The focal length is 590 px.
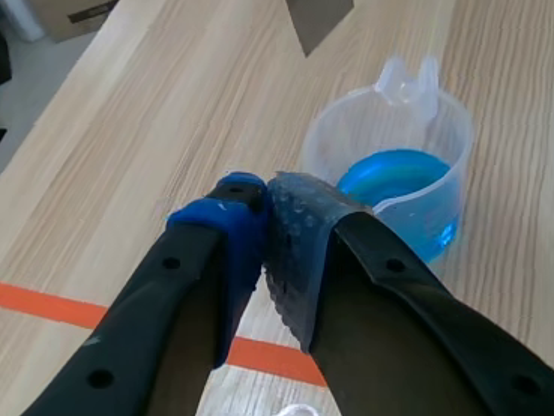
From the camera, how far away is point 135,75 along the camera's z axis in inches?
24.13

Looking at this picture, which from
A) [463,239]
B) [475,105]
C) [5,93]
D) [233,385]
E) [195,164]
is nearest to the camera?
[233,385]

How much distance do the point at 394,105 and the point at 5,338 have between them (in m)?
0.333

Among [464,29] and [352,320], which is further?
[464,29]

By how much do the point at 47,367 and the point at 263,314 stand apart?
0.164 meters

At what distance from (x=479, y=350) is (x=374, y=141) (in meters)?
0.345

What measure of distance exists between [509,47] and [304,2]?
254 mm

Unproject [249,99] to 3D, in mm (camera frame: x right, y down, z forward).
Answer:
(-25, -98, 537)

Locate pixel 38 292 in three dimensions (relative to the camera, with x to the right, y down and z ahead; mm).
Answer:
(-192, 68, 458)

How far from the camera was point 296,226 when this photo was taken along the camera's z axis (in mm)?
108

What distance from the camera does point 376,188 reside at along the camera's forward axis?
0.407m

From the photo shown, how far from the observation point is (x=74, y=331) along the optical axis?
425 mm

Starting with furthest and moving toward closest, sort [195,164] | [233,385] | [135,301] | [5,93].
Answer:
[5,93] → [195,164] → [233,385] → [135,301]

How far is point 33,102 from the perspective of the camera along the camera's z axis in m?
2.065

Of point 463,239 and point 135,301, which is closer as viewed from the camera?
point 135,301

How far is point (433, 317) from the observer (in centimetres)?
7.0

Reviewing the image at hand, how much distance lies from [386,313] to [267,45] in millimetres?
532

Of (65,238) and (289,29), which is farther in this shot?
(289,29)

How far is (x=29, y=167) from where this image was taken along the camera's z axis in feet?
1.850

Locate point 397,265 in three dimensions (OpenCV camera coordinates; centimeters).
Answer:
(1.7, 0.8, 8.6)

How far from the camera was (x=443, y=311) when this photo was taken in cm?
7.1

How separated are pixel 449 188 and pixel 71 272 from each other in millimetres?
296

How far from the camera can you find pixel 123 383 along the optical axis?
5.8cm
